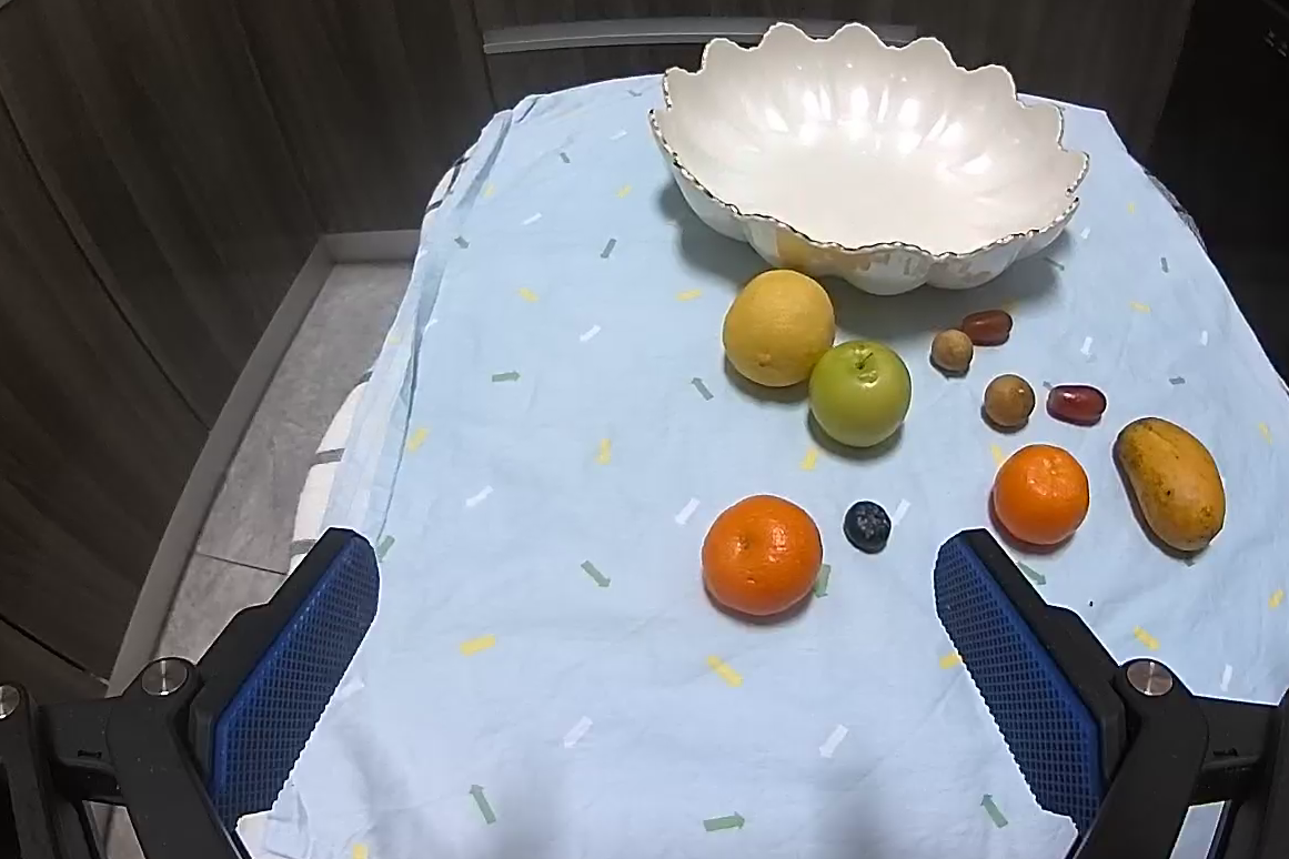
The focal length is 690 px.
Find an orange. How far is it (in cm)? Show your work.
Location: (765, 549)
Edge pixels: (703, 555), (821, 555)
Span in pixels = 821 − 703 = 118 px
Physical span ≈ 4.5 cm
Distance from the camera = focal length × physical span ÷ span in pixels = 690 × 4.5 ÷ 118 = 26.3 cm
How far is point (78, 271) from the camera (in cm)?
56.7
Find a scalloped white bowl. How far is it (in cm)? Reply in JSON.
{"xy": [858, 159], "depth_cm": 47.2}
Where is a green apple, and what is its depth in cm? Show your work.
Location: (858, 390)
Edge pixels: (859, 340), (859, 447)
Span in pixels = 447 − 340 = 107 px
Physical span ≈ 4.8 cm
Distance from the camera = focal length × physical span ÷ span in pixels = 690 × 4.8 ÷ 107 = 31.0 cm
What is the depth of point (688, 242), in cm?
41.9
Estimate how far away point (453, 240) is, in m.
0.423
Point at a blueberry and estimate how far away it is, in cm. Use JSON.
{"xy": [864, 525], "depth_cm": 27.0}
